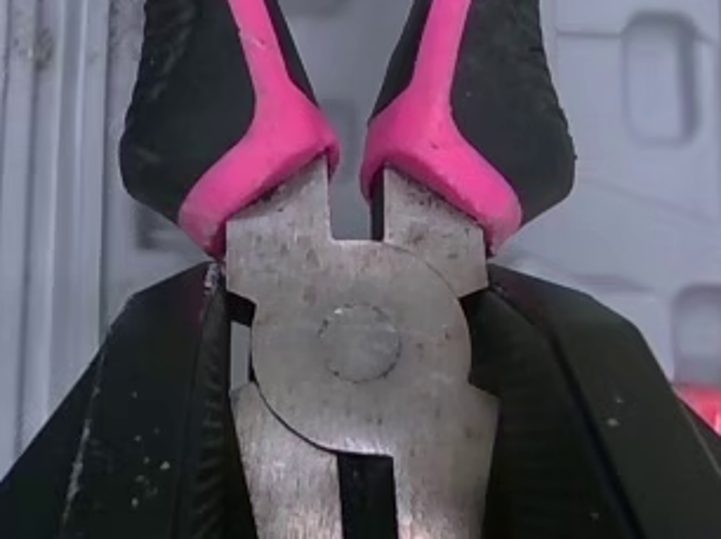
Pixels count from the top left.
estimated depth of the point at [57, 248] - 13.2 centimetres
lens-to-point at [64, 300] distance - 13.2 centimetres
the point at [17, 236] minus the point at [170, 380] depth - 5.8 centimetres
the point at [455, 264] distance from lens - 9.0 centimetres
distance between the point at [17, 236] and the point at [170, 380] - 6.9 centimetres
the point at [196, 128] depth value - 9.0 centimetres
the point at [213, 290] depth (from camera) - 8.8 centimetres
